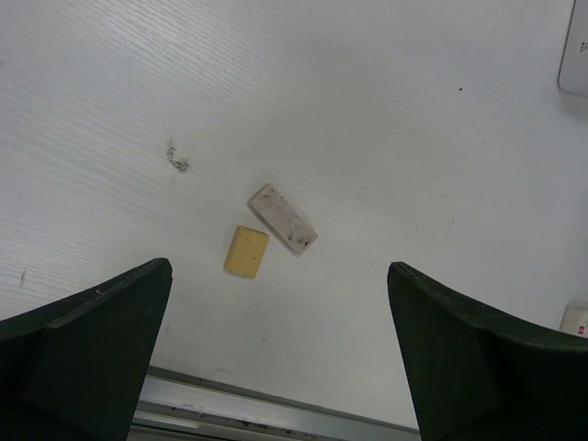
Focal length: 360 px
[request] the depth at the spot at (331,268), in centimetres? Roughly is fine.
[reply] 28
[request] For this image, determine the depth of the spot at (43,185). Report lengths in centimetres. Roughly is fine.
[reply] 21
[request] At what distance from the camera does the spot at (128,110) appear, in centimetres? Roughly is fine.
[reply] 22
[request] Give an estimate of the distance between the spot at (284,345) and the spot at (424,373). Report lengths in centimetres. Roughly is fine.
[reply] 19
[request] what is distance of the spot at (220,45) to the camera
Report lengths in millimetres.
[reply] 230
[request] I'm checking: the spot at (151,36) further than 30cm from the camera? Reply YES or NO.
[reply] NO
